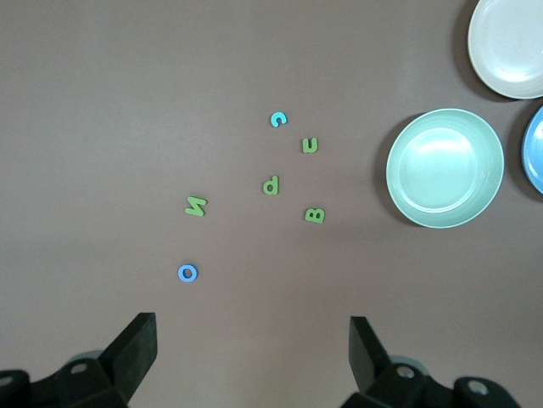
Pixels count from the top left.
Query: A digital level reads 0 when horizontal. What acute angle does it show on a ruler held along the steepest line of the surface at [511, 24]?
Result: 1°
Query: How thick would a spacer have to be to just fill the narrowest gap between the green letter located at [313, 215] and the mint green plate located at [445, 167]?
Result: 4.4 inches
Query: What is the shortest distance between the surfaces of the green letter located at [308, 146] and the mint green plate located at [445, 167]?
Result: 4.6 inches
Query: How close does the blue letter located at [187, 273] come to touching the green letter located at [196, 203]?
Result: 3.5 inches
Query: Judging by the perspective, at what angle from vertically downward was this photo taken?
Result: 8°
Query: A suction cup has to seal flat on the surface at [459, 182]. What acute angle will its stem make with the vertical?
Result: 2°
